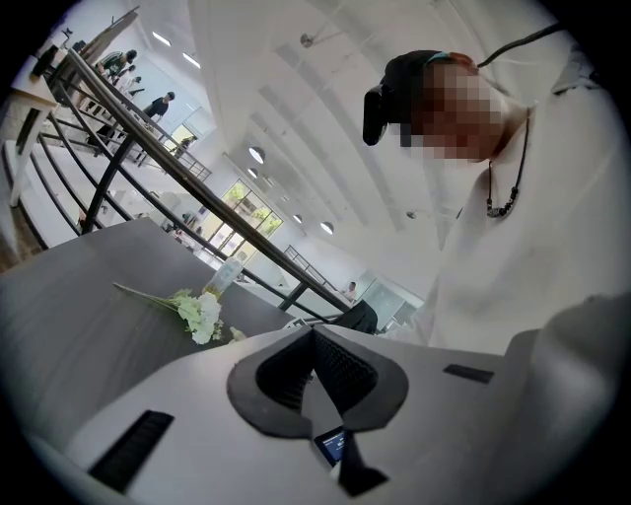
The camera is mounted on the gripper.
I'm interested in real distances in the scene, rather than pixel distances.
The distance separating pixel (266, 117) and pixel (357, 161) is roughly 2.99 meters.
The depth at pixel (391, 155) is 2.46 meters.
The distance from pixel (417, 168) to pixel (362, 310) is 2.78 meters.
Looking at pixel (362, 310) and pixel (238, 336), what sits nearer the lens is pixel (238, 336).
